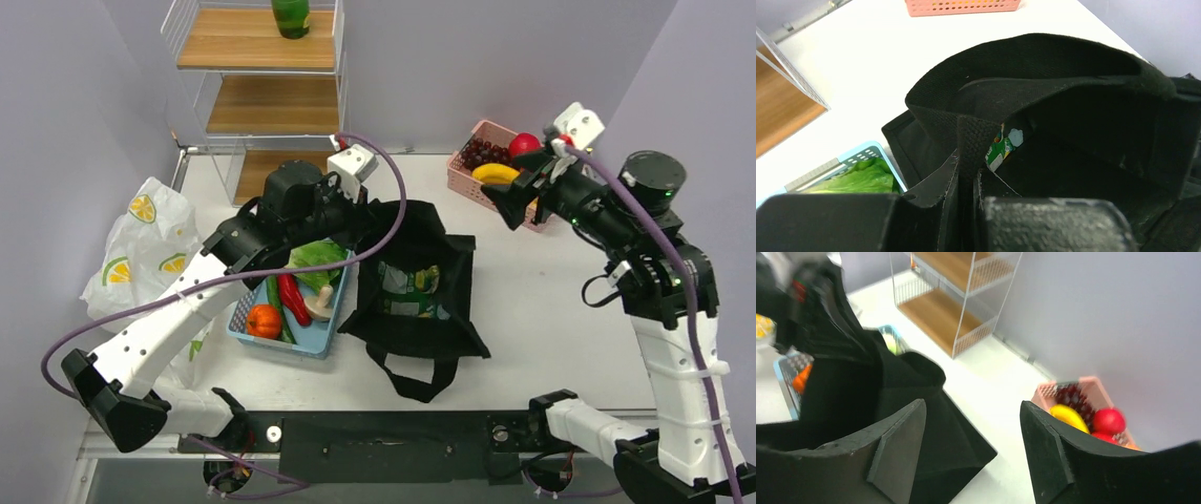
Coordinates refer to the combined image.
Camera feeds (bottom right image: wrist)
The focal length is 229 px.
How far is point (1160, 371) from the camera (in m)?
0.549
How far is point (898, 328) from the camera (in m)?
0.763
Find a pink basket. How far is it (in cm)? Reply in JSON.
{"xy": [1050, 393], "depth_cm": 68.3}
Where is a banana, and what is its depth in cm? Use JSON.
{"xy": [1069, 415], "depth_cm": 61.7}
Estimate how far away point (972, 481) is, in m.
0.549
